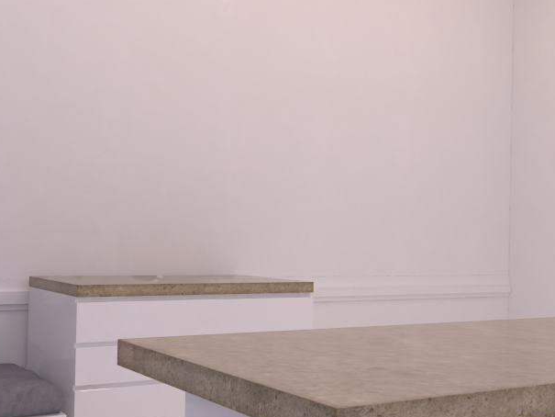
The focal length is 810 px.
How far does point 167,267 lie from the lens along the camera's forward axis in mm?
3903

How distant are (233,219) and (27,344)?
3.80ft

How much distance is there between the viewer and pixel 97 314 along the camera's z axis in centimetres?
300

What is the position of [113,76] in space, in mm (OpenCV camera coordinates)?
(-755, -605, 3784)

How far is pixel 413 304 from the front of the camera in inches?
185

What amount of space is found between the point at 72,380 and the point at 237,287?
74cm

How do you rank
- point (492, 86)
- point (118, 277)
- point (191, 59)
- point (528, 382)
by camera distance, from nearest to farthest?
point (528, 382)
point (118, 277)
point (191, 59)
point (492, 86)

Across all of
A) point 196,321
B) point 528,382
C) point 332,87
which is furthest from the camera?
point 332,87

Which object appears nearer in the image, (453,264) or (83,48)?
(83,48)

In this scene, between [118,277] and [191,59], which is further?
[191,59]

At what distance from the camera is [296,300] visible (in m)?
3.46

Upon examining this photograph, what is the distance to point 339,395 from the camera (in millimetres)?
933

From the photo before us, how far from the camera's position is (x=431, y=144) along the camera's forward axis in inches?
189

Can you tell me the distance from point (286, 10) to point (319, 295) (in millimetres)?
1509

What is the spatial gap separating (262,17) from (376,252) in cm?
142

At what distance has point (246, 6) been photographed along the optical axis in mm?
4163

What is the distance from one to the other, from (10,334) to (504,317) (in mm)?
3032

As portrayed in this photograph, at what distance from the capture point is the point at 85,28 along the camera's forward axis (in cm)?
372

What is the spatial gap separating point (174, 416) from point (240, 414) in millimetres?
1938

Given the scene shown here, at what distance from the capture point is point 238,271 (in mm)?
4104

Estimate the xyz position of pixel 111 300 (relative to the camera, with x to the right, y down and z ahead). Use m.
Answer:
(-0.62, 0.35, 3.05)

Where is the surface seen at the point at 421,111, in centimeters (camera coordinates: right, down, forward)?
(84, -57, 477)

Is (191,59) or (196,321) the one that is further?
(191,59)
